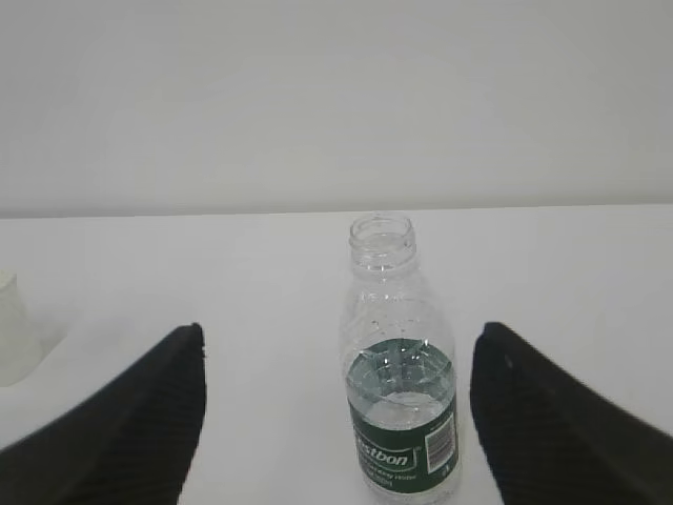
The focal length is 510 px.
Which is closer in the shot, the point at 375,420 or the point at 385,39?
the point at 375,420

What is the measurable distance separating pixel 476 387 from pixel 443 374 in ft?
0.460

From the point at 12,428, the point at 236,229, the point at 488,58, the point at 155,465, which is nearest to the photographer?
the point at 155,465

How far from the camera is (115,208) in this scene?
700mm

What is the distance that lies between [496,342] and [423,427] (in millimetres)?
167

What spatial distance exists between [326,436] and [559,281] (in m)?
0.237

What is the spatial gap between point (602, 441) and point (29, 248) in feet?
2.404

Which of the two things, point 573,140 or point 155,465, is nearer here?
point 155,465

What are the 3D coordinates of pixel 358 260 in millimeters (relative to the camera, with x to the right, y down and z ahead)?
(9, 12, 232)

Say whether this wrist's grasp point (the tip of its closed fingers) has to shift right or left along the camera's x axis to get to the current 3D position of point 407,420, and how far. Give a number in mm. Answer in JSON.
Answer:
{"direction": "right", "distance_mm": 34}

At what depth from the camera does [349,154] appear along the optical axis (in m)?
0.582

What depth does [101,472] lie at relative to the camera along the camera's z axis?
0.072 meters

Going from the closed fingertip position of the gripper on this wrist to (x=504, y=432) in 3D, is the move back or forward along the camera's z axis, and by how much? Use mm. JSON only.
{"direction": "back", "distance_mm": 21}

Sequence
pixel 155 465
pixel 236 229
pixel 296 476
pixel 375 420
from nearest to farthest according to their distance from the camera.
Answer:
pixel 155 465 → pixel 375 420 → pixel 296 476 → pixel 236 229

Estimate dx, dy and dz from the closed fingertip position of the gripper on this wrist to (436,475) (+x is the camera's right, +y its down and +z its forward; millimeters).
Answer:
(53, 103, 156)

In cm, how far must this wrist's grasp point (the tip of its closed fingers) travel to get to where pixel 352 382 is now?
14.5

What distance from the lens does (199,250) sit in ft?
1.932

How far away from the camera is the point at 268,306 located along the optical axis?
18.84 inches

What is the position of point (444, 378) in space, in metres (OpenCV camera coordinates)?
(0.051, 0.070, 0.251)

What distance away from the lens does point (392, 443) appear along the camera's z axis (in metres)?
0.259

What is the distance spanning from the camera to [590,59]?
47.8 centimetres

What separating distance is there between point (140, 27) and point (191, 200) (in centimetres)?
21.2

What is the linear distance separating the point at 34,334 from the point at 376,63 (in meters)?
0.407

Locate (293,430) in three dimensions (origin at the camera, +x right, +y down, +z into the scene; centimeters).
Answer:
(-3.1, 13.6, 35.7)

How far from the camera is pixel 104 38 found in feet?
1.830

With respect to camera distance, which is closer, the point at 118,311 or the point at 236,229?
the point at 118,311

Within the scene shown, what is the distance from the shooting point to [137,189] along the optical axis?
0.673 m
